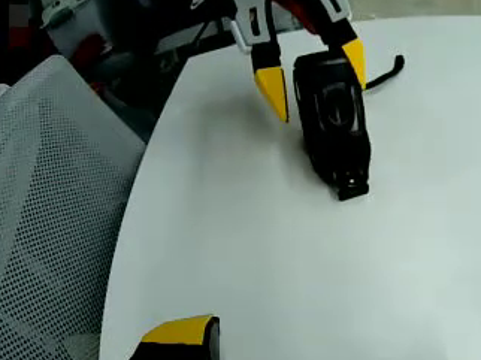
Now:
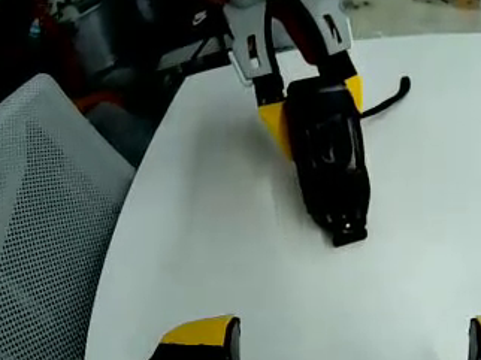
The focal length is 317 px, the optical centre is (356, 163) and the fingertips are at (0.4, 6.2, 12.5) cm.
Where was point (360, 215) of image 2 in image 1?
[363, 171]
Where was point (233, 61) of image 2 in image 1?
[236, 32]
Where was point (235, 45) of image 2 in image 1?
[237, 17]
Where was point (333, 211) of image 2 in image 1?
[338, 169]
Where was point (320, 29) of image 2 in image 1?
[321, 0]
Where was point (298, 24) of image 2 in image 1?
[298, 0]
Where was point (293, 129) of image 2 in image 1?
[299, 99]
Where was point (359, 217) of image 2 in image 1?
[362, 173]
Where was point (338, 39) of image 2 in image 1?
[337, 9]
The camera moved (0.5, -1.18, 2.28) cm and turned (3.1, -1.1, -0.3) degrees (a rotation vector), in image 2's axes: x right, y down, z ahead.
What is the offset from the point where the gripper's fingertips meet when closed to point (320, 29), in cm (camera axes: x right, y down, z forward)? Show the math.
In image 1: (321, 0)
Lens distortion: too large to triangulate
Depth by eye ≈ 23.2 cm
Right of the camera ≈ -2.8 cm
Down from the camera ≈ -10.5 cm
From the fingertips = (right, down, depth) - fingertips = (-2.8, -10.5, 23.2) - (0.4, 6.2, 12.5) = (-3.2, -16.7, 10.7) cm
Between the fingers? no
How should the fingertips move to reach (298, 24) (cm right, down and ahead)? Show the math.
In image 1: (298, 0)
Lens distortion: too large to triangulate
Depth by eye ≈ 24.3 cm
Right of the camera ≈ -4.9 cm
Down from the camera ≈ -11.6 cm
From the fingertips = (right, down, depth) - fingertips = (-4.9, -11.6, 24.3) - (0.4, 6.2, 12.5) = (-5.3, -17.8, 11.8) cm
Between the fingers? no
